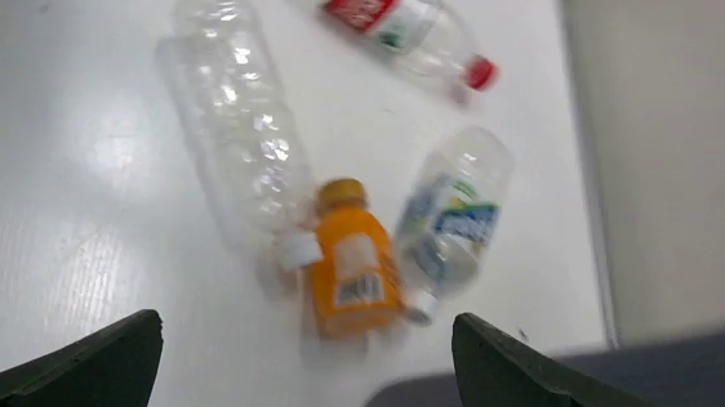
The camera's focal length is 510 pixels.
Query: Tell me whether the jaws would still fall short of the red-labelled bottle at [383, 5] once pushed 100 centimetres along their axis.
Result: No.
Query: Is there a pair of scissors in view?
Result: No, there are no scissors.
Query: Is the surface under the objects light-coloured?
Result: Yes, it is.
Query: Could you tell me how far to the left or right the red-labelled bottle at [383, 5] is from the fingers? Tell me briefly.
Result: Roughly 5.8 centimetres to the right.
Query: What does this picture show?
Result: Three clear plastic bottles and a smaller orange one lie on a shiny white surface, with dark gripper fingers at the bottom edge.
